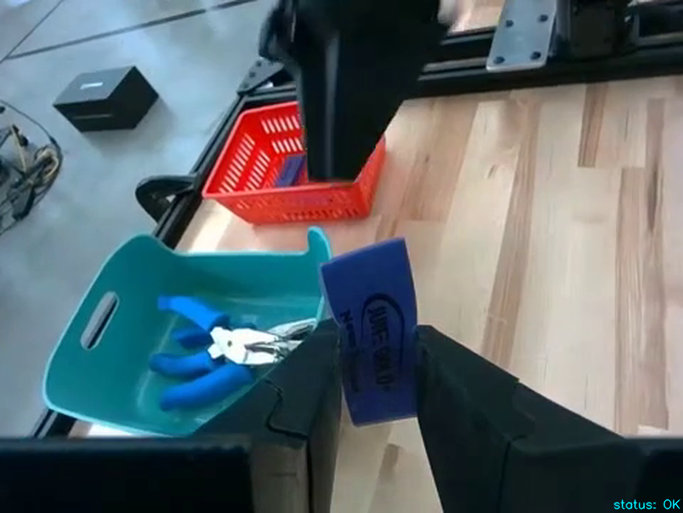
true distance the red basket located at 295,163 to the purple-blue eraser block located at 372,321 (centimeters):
38
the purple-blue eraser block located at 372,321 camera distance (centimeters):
10
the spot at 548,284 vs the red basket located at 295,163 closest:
spot at 548,284
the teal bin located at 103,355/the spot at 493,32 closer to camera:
teal bin located at 103,355
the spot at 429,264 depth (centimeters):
35
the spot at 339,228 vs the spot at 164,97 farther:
spot at 164,97
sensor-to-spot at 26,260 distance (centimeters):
212
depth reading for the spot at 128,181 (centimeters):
219
